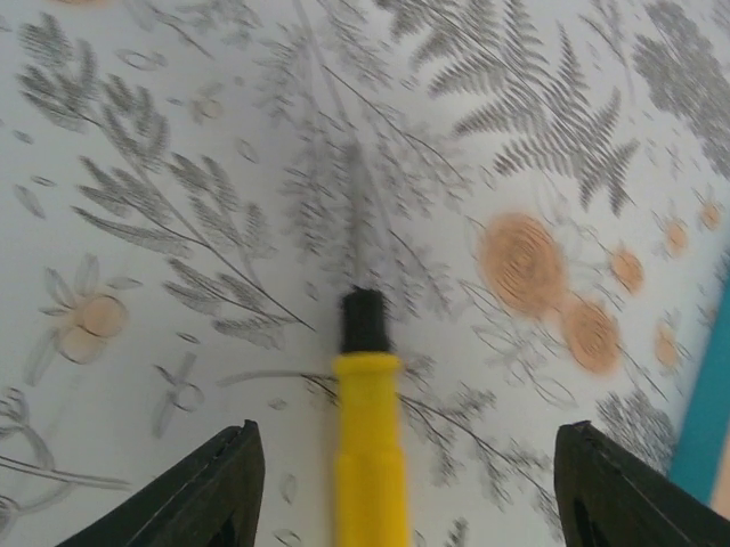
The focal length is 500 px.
**Question:** Where along the depth axis is the spot at pixel (463, 128), counting from the camera in inches?
**Answer:** 7.4

**Question:** The spot at pixel (157, 140) or the spot at pixel (675, 494), farther from camera?
**Answer:** spot at pixel (157, 140)

**Question:** Measure how far the yellow-handled screwdriver at (370, 433) and the spot at pixel (675, 494) are from each other. Answer in inches.
**Answer:** 3.3

**Question:** the camera and the yellow-handled screwdriver at (370, 433) less than 10 inches apart?
**Answer:** Yes

